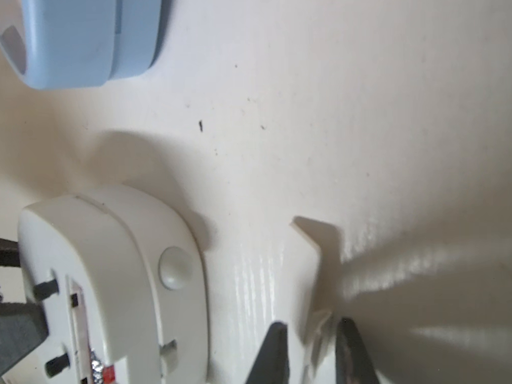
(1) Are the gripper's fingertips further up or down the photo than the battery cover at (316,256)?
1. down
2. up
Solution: 1
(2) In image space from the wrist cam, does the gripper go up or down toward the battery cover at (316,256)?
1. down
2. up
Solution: 2
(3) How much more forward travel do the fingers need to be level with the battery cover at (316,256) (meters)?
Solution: 0.010 m
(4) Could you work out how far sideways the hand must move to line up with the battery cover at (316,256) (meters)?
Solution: right by 0.003 m
